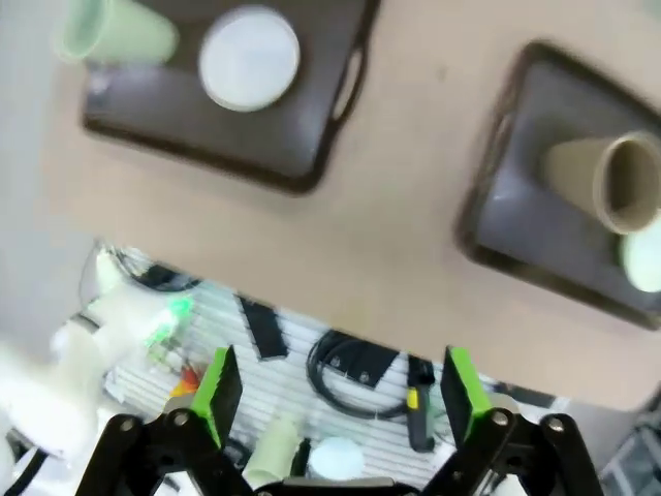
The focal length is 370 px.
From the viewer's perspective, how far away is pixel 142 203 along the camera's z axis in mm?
506

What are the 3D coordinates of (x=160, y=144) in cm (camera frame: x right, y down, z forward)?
(-24.1, -15.5, 46.6)

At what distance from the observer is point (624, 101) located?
0.35 m

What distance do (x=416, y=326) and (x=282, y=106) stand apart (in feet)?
1.10

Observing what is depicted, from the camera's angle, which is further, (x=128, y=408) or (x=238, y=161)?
(x=128, y=408)

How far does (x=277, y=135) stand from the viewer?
0.45 m

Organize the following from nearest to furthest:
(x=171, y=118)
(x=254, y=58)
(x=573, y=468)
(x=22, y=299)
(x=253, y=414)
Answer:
1. (x=573, y=468)
2. (x=254, y=58)
3. (x=171, y=118)
4. (x=253, y=414)
5. (x=22, y=299)

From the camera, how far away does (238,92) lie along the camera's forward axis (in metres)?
0.41

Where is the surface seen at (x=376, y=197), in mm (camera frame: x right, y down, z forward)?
(51, -72, 456)

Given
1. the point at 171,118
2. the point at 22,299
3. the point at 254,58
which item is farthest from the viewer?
the point at 22,299

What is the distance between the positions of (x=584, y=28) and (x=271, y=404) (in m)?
0.87

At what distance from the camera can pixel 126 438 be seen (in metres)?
0.08

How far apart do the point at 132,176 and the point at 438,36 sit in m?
0.46

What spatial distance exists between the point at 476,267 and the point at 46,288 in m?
1.81

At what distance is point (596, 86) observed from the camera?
0.36m

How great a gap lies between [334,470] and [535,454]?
759 mm

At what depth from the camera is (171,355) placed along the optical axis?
701 mm

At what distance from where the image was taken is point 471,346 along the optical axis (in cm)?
49.5

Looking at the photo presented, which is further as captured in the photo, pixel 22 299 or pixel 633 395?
pixel 22 299

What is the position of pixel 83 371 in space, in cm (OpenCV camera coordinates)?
(-36.7, 16.8, 44.3)

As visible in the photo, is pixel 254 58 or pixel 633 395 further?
pixel 633 395

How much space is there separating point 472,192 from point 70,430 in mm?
604

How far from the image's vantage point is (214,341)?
2.388 feet
